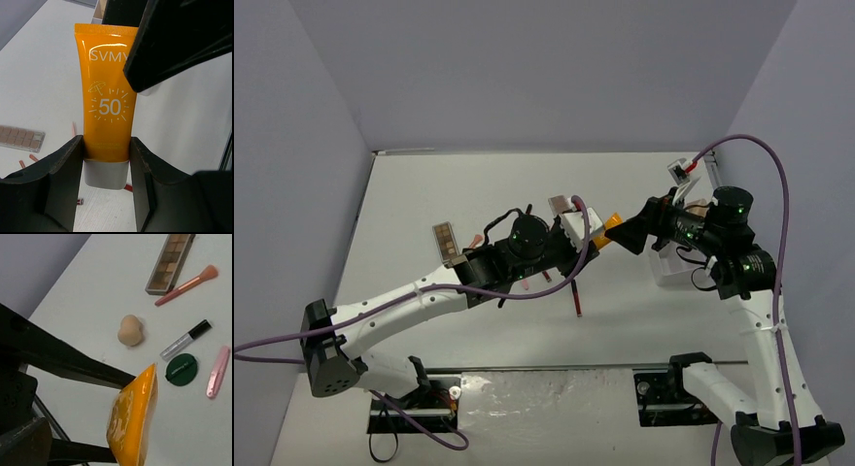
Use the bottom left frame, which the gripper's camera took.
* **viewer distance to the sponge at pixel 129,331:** 60.6 cm
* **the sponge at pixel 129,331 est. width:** 4.0 cm
